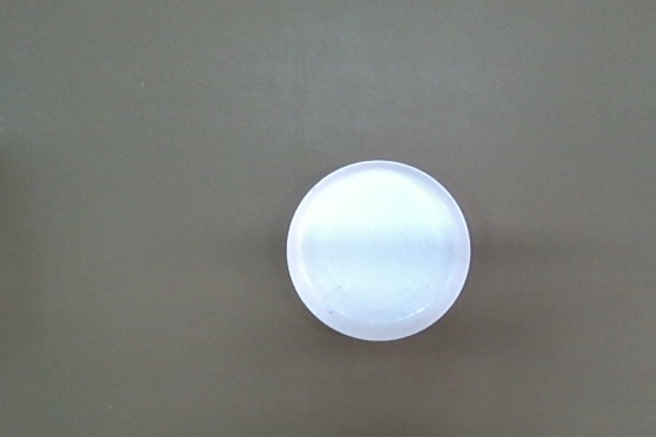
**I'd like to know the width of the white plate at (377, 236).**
18.3 cm

